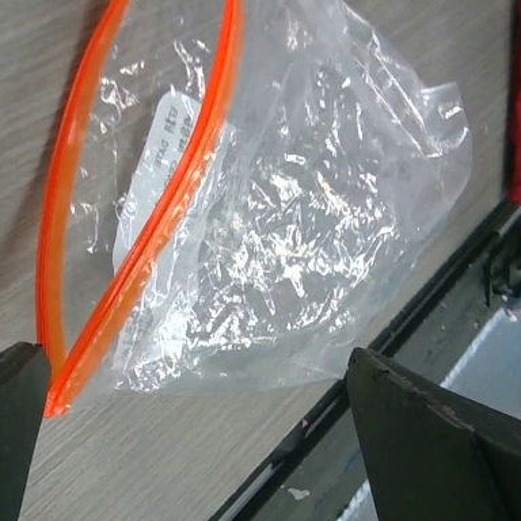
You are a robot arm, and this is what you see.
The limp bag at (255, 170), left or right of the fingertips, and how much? Right: 0.031 m
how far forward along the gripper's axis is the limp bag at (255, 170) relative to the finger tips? Approximately 0.153 m
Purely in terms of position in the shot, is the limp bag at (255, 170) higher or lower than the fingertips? Higher
